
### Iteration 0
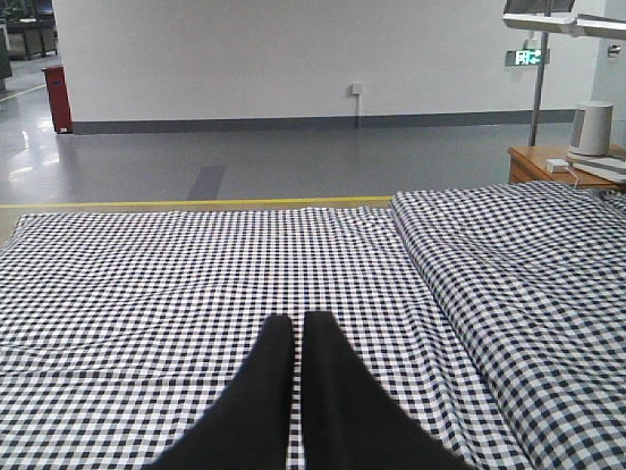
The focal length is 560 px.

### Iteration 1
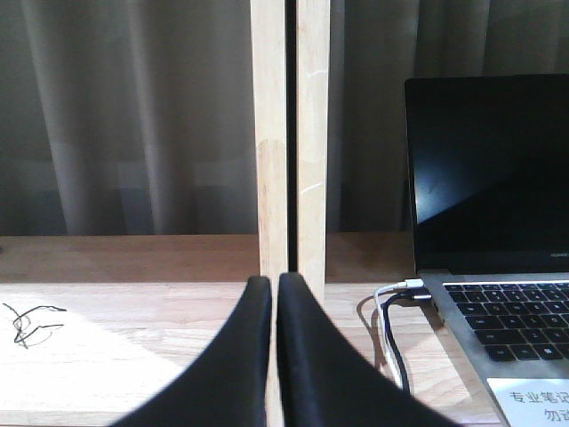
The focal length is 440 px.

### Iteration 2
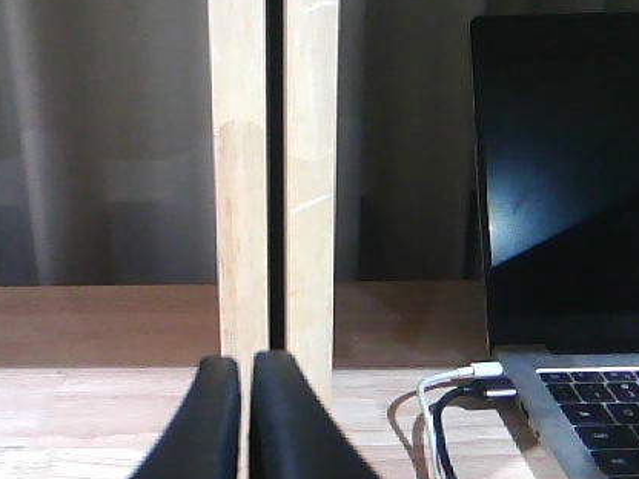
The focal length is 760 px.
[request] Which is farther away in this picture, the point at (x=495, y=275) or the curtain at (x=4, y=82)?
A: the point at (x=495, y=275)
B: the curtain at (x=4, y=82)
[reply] B
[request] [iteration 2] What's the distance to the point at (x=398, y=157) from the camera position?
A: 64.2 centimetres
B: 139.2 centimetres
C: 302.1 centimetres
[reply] A
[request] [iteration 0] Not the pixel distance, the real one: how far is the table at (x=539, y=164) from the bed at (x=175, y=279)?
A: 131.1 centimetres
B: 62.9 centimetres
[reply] A
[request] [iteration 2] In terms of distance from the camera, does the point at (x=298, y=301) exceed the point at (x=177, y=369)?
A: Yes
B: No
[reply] B
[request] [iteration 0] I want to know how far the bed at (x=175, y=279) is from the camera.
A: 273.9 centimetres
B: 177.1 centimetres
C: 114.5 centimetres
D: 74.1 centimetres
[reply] C
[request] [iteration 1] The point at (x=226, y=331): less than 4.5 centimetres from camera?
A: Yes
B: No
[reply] B
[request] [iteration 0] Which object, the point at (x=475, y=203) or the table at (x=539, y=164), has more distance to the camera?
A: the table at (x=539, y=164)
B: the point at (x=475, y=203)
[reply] A
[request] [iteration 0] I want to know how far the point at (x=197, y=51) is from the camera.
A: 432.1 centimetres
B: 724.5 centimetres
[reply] A
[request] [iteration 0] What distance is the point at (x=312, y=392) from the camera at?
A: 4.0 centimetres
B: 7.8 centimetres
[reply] B
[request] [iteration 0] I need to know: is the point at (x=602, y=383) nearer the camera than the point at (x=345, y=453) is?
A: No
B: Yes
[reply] A
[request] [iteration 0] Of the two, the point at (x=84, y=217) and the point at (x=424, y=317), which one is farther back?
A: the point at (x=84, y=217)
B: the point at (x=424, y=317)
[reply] A
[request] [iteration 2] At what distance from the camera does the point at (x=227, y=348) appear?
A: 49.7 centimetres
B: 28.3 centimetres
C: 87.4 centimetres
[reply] B
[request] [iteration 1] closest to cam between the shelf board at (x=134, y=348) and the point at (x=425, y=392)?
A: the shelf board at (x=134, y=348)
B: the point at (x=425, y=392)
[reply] B
